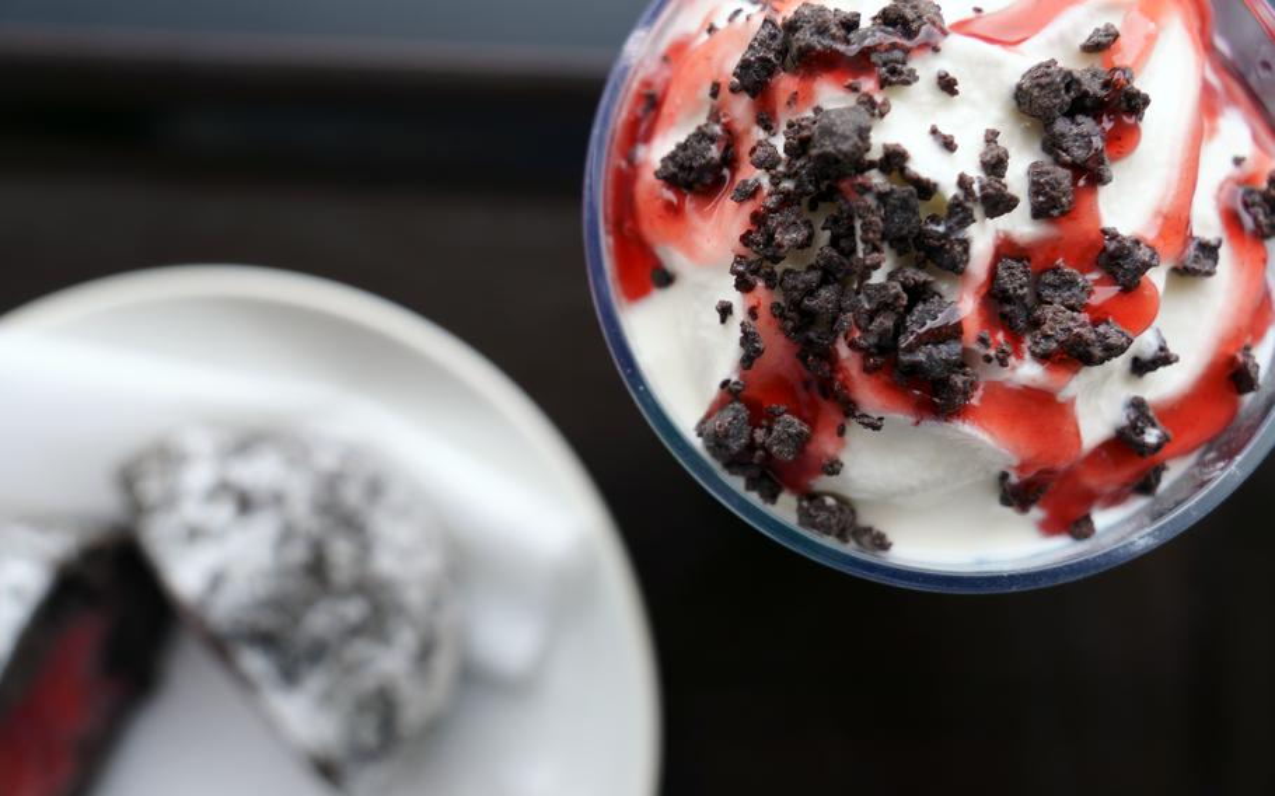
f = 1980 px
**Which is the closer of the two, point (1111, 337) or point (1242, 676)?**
point (1111, 337)

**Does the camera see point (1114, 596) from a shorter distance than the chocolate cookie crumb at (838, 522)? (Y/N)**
N.

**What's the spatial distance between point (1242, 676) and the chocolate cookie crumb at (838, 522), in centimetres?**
10.8

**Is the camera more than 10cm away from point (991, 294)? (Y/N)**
Y.

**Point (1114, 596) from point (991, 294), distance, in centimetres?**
10.7

